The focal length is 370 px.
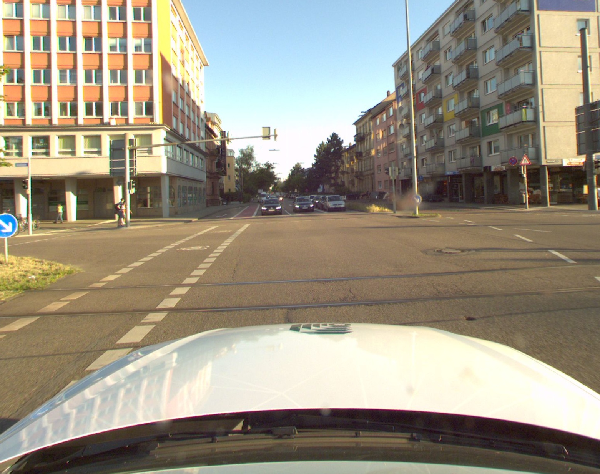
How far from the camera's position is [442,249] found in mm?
8266

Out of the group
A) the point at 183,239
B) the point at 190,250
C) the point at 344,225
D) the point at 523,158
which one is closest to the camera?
the point at 190,250

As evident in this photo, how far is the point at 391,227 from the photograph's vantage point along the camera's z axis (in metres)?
13.1

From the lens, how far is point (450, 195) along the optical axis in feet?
137

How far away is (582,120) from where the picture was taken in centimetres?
2256

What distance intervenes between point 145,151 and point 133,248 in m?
24.3

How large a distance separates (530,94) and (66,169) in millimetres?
38429

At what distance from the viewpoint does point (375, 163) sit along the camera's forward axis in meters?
67.4

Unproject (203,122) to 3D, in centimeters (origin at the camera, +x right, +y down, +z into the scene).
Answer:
(-1622, -1919, 6152)

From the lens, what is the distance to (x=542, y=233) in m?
10.3

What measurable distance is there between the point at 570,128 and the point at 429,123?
1715 centimetres

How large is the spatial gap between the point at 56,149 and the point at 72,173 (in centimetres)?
242

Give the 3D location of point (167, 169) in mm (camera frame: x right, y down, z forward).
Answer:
(-12449, -6344, 35190)

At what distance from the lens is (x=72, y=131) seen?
31442 millimetres

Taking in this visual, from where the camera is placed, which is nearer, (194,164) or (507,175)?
(507,175)

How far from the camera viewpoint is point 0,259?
9655 mm

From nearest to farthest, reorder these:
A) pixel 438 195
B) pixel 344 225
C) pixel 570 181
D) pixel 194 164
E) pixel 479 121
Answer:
1. pixel 344 225
2. pixel 570 181
3. pixel 479 121
4. pixel 438 195
5. pixel 194 164

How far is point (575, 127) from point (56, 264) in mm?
29348

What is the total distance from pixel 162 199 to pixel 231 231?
2290cm

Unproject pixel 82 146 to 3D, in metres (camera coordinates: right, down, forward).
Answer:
(-18.71, -7.81, 32.11)

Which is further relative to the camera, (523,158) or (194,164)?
(194,164)

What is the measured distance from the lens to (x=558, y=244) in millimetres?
8457

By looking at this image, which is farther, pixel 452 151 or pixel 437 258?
pixel 452 151
